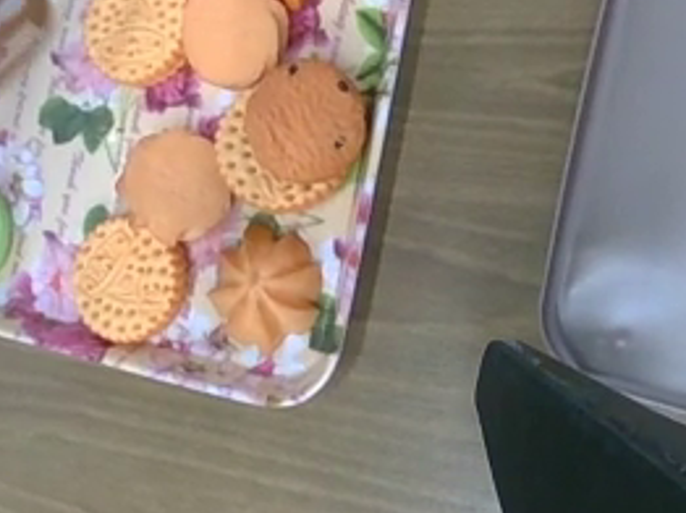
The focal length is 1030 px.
> Need to know if the spot at pixel (3, 297) is further from the camera than the spot at pixel (511, 291). Write 1 for yes and 0 for no.
1
> i need the depth for the spot at pixel (373, 194)
Report lengths in cm.
34.3cm
> What's the depth of the spot at pixel (629, 242) in this frame? Report lengths in cm.
32.4cm
> Let me know the depth of the spot at pixel (1, 160). Report lengths in cm.
41.0cm
> i need the depth for the spot at pixel (370, 147)
Report lengths in cm.
34.4cm
> In this picture, how far from the camera is the spot at pixel (559, 328)? Report lengths in cm.
33.0cm
